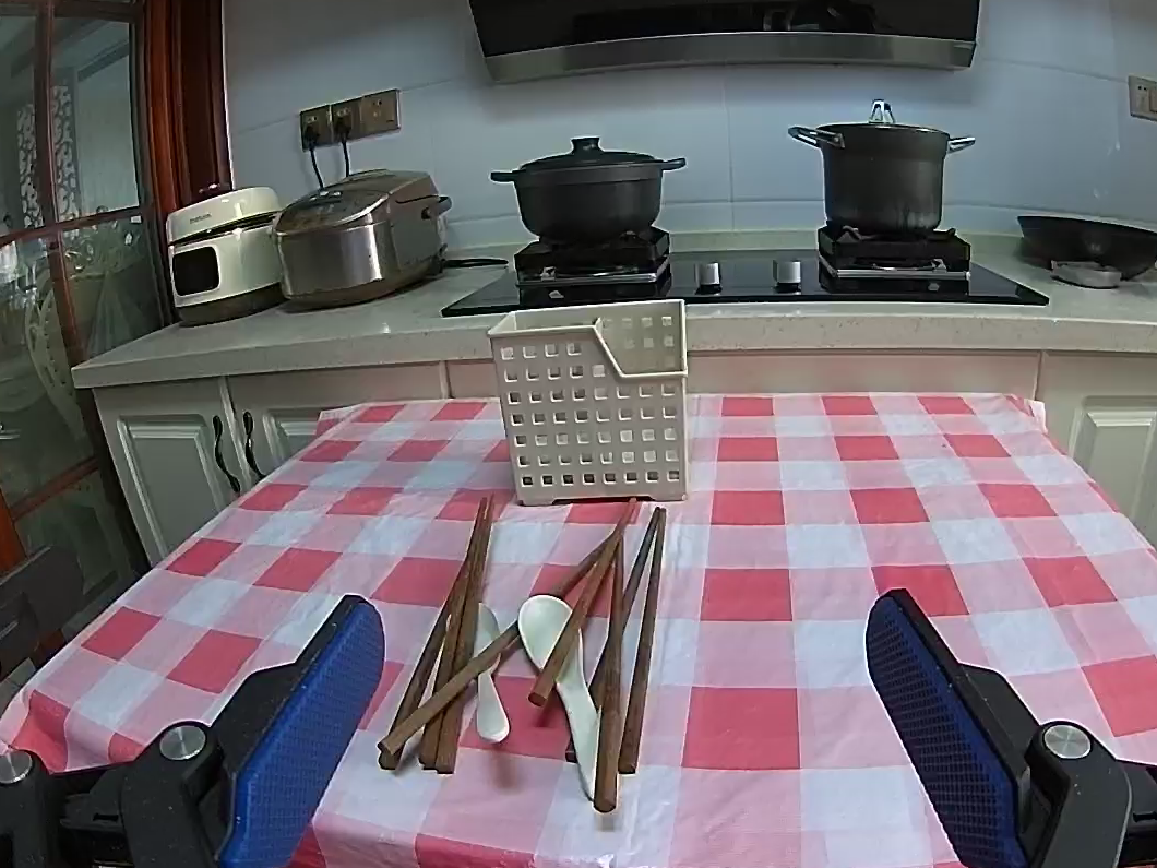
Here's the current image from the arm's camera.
camera proximity the red-and-white checked cloth near x=839, y=634 vs the cream perforated plastic basket near x=589, y=403: The red-and-white checked cloth
width across the cream perforated plastic basket near x=589, y=403: 145 millimetres
